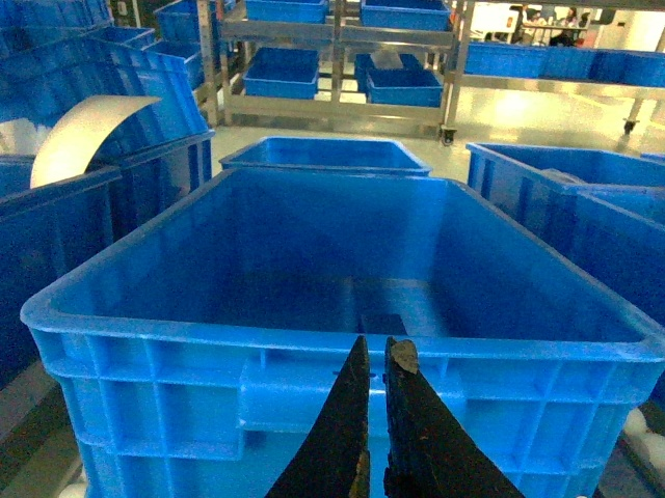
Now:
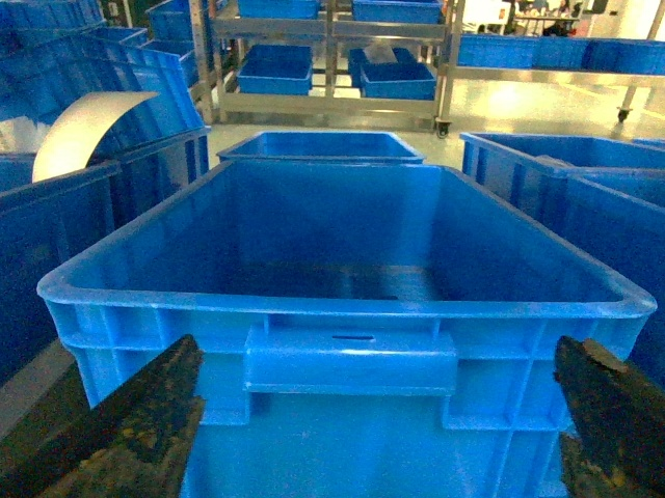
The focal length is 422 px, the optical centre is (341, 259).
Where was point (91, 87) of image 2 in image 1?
[94, 90]
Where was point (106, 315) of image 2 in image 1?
[93, 344]
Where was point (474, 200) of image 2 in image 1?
[481, 217]
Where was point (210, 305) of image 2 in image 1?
[203, 337]
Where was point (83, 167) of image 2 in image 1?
[82, 173]
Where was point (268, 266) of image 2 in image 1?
[269, 276]
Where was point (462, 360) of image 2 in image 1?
[471, 400]
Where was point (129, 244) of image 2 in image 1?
[123, 261]
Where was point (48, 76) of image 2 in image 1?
[50, 78]
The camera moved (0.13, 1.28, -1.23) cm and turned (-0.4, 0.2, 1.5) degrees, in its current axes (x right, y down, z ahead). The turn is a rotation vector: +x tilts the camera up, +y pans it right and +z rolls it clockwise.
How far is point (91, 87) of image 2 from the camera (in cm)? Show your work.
Match in image 1: (94, 90)
Lens distortion: small
With the camera's turn undone = (94, 90) rotated by (0.4, -0.2, -1.5) degrees = (87, 93)
Disparity in y = 93 - 87 = 6 px, too small to triangulate
Depth ≈ 59.0 cm
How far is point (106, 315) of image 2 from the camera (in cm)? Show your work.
Match in image 1: (93, 344)
Lens distortion: small
With the camera's turn undone = (93, 344) rotated by (0.4, -0.2, -1.5) degrees = (94, 348)
Disparity in y = 348 - 315 = 33 px
Pixels from centre = 348 - 259 = 89 px
Depth = (focal length × move down - pixels from centre × move ahead) / disparity = (422 × 1.28 - 89 × (-1.23)) / 33 = (540.16 - (-109.47)) / 33 = 649.63 / 33 = 19.7 cm
